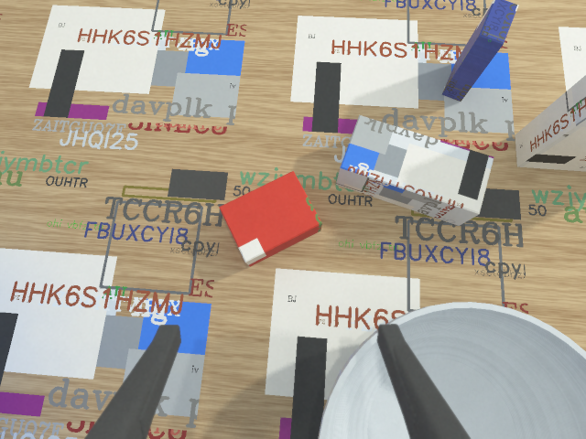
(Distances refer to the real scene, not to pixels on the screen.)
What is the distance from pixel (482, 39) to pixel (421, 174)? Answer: 8.9 cm.
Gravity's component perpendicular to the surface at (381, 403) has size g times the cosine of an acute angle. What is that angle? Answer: 0°.
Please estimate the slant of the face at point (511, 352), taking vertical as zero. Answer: 36°.
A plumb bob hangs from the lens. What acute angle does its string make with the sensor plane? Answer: 75°.
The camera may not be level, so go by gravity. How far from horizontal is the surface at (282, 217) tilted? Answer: 0°.
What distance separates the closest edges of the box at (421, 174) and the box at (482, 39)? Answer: 5.5 cm.
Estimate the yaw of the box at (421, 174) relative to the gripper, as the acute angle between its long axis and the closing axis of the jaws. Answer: 20°.
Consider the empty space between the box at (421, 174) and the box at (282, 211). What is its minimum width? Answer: 2.6 cm.
